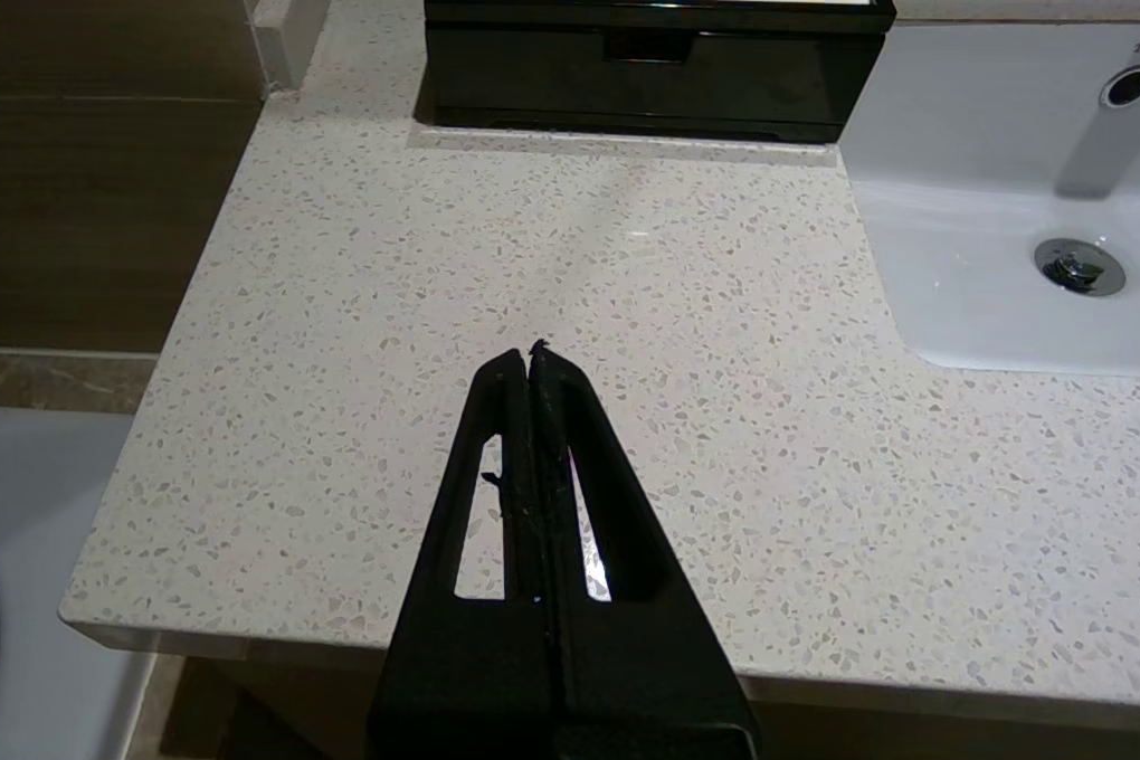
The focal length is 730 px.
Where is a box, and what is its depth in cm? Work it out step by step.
Location: (652, 67)
Edges: (425, 72), (870, 72)
Size in pixels = 870 - 425 = 445 px
Actual size ≈ 21.5 cm
Distance from the camera = focal length · actual size / size in pixels = 730 · 21.5 / 445 = 35.3 cm
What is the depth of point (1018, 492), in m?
0.263
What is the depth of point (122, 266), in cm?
54.4
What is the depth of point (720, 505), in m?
0.265
